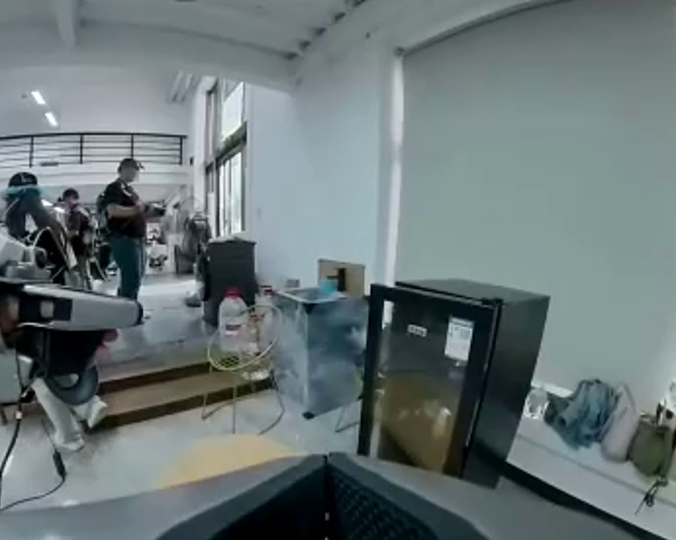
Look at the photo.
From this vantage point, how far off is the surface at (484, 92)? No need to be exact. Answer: The surface at (484, 92) sits about 1.5 meters away.
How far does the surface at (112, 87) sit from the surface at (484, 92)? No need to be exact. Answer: About 6.7 meters apart.
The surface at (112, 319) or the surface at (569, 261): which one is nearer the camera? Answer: Going with the surface at (112, 319).
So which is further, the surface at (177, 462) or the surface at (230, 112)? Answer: Farther: the surface at (230, 112)
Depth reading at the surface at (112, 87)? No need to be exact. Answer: The camera is 4.6 meters from the surface at (112, 87).
